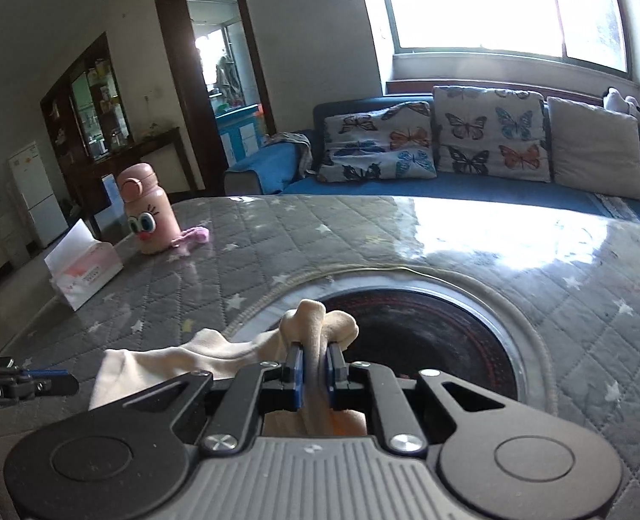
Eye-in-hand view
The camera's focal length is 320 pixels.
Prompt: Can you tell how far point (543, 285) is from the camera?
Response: 264 millimetres

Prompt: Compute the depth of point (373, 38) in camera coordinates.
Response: 1493 millimetres

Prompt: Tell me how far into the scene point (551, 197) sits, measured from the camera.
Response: 1101 millimetres

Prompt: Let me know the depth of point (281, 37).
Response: 1656 millimetres

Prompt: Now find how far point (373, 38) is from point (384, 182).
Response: 936 millimetres

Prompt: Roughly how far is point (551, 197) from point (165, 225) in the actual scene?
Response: 1440 millimetres

